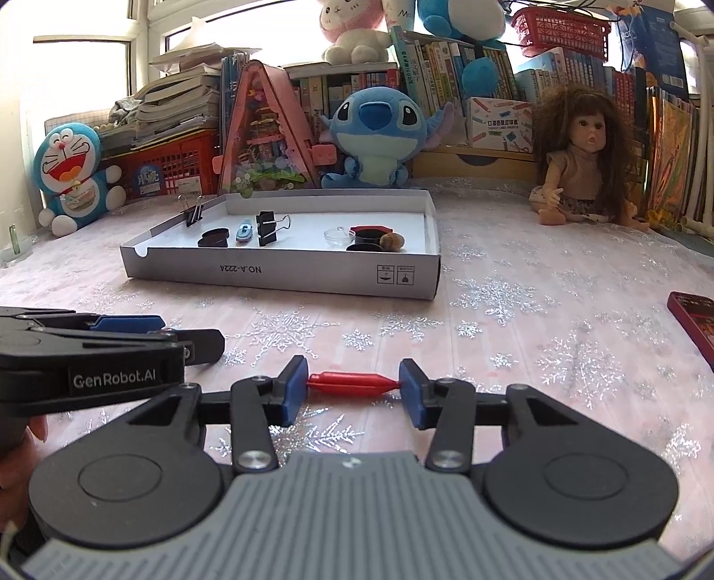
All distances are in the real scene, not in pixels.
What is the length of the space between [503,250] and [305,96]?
477 millimetres

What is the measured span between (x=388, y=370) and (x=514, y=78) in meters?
0.63

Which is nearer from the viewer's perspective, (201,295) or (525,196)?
(201,295)

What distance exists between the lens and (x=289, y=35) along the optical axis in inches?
25.50

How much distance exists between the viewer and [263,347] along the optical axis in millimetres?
196

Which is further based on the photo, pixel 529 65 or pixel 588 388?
pixel 529 65

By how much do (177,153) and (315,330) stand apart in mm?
596

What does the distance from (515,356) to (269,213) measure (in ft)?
0.88

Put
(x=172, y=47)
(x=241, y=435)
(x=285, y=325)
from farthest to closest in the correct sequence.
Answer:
(x=172, y=47) > (x=285, y=325) > (x=241, y=435)

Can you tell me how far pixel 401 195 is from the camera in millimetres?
429

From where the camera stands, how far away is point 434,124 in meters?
0.49

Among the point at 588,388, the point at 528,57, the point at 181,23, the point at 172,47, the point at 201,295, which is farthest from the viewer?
the point at 172,47

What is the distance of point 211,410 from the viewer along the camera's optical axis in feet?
0.27

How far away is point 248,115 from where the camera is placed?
0.47 m

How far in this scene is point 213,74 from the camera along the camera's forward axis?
52.3 cm

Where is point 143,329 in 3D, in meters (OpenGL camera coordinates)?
(-0.126, -0.027, -0.171)

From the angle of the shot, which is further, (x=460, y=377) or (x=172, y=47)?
(x=172, y=47)

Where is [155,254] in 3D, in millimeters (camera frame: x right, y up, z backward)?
(-180, 26, -264)

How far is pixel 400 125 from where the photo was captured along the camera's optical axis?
441mm

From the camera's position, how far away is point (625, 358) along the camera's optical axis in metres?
0.16

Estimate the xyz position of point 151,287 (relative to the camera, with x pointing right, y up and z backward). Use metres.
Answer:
(-0.186, -0.004, -0.269)

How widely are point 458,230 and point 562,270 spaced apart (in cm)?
13.7
